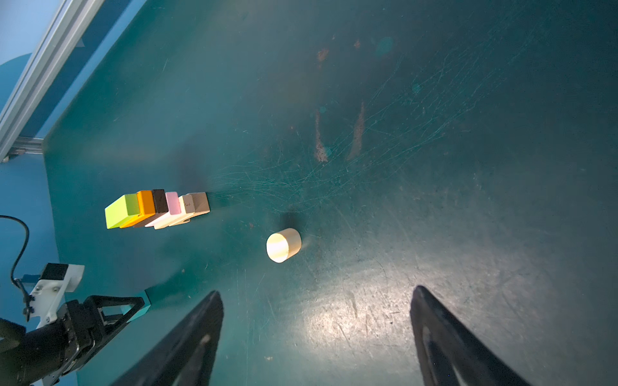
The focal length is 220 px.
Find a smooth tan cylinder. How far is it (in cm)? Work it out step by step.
Location: (284, 243)
Edges: (267, 254), (299, 234)
Size in pixels = √((299 - 267)² + (254 - 234)²) = 38 px
Actual size ≈ 4.1 cm
Distance from the camera = focal length · actual size / size in pixels = 220 · 4.1 / 38 = 23.7 cm
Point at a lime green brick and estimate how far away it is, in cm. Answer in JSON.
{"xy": [123, 211], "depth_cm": 24.8}
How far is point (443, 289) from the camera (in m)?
0.200
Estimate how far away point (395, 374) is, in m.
0.218
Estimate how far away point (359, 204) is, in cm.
23.3
